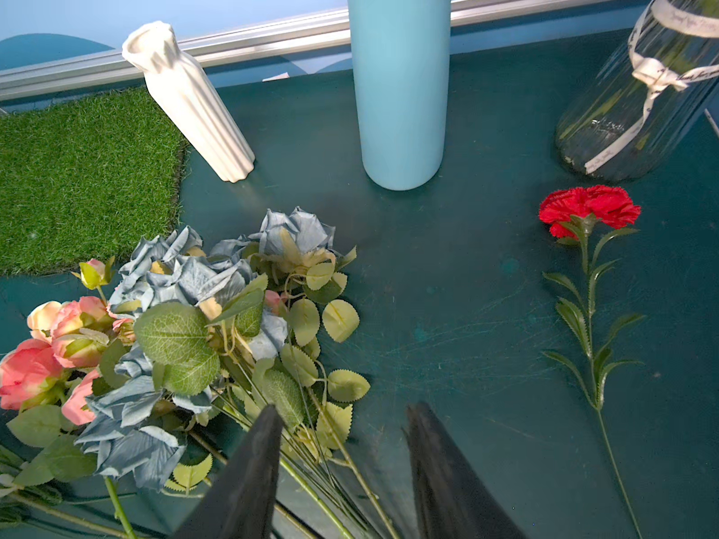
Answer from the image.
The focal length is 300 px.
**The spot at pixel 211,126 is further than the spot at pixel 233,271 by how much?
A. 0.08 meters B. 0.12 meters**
B. 0.12 meters

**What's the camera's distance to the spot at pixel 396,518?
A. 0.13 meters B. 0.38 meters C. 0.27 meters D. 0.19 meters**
C. 0.27 meters

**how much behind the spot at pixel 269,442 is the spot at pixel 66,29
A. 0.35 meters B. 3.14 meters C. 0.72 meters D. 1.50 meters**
A. 0.35 meters

